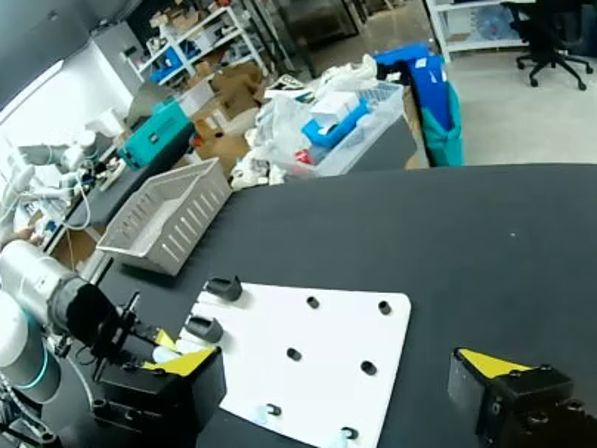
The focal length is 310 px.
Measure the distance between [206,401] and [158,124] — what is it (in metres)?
1.58

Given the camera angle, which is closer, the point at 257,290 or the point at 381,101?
the point at 257,290

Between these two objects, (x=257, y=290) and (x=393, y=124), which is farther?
(x=393, y=124)

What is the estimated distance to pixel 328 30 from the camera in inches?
175.61

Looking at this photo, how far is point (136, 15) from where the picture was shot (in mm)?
3727

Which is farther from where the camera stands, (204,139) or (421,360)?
(204,139)

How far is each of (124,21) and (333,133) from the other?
5.42 metres

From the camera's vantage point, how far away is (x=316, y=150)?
32.41 inches

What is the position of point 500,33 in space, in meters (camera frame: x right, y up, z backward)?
(1.716, 1.754, -1.962)

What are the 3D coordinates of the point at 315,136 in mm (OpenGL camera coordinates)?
(42, 233, -809)

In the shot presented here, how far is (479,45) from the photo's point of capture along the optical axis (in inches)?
84.39

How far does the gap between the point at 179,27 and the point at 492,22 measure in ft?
11.46

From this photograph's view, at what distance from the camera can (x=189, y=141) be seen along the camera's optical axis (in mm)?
1564

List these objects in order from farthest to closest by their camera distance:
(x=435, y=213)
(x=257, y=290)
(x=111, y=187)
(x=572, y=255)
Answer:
(x=111, y=187) → (x=257, y=290) → (x=435, y=213) → (x=572, y=255)

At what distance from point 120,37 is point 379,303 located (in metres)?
5.69

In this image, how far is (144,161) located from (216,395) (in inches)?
59.23

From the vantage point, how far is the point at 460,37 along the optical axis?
7.662 ft

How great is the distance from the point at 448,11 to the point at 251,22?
2026 mm

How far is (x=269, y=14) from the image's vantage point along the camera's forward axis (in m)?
2.97

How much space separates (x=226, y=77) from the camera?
290.8 centimetres

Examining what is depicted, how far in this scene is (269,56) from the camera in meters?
3.14

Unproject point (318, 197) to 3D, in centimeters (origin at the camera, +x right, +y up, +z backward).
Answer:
(3.0, 4.0, -47.2)

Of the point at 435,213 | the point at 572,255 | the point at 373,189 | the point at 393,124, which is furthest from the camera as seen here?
the point at 393,124
